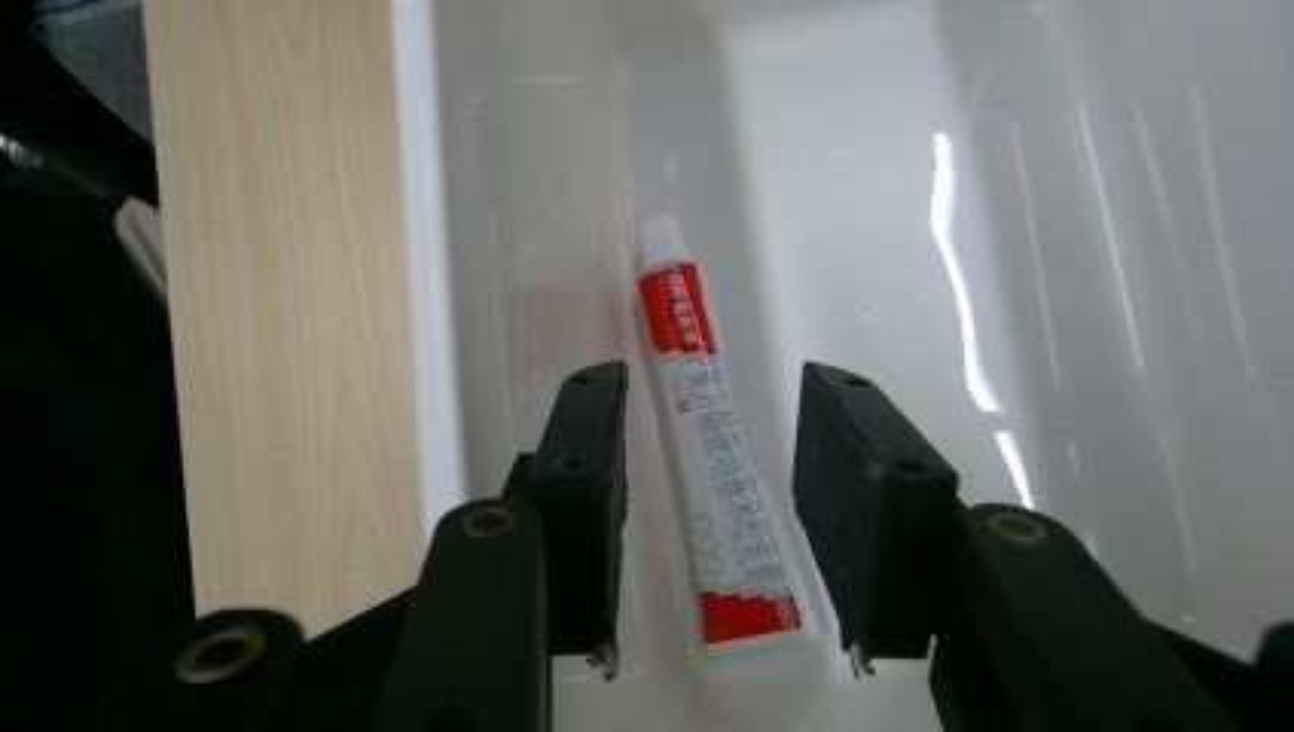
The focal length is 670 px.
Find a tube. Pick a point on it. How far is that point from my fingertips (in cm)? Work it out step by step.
Where the fingertips would meet: pixel (698, 404), depth ≈ 11.2 cm
Tube: pixel (752, 602), depth ≈ 19.0 cm
Forward = object depth − fingertip depth = 19.0 − 11.2 = 7.8 cm
Right of the fingertips ≈ 2.2 cm
Down from the fingertips ≈ 6.2 cm
Distance = √(forward² + right² + down²) = √(7.8² + 2.2² + 6.2²) = 10.2 cm
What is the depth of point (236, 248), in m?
0.260
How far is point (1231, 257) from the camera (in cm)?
19.8
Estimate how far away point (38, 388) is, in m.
0.288
